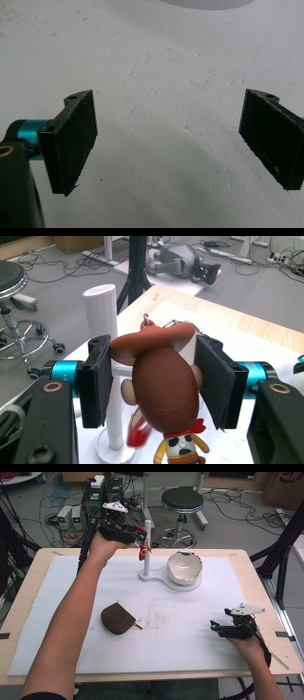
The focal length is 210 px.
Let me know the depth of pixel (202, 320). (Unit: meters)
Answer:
About 0.55 metres
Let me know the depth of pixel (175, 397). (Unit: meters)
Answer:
About 0.09 metres
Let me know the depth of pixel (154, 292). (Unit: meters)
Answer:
About 0.65 metres
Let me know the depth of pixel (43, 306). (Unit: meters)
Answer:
About 1.50 metres
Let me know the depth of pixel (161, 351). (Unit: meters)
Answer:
About 0.09 metres
